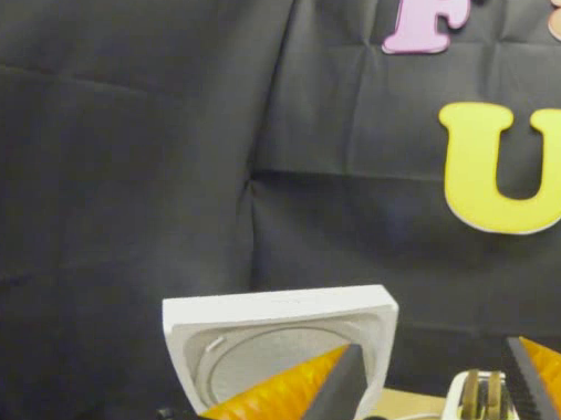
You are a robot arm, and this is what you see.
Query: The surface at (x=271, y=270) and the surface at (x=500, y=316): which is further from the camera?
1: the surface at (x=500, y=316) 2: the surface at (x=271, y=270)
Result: 2
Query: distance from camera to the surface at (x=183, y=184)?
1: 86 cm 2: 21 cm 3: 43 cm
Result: 1
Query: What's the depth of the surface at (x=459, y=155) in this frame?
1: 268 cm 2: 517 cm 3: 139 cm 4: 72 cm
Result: 4
